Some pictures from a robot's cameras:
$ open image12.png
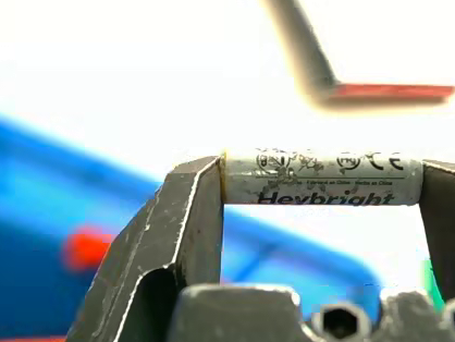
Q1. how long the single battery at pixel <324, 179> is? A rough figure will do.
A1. 5 centimetres

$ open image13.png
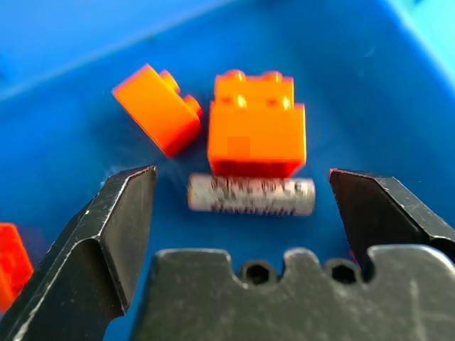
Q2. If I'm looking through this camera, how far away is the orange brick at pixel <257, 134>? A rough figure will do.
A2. 10 centimetres

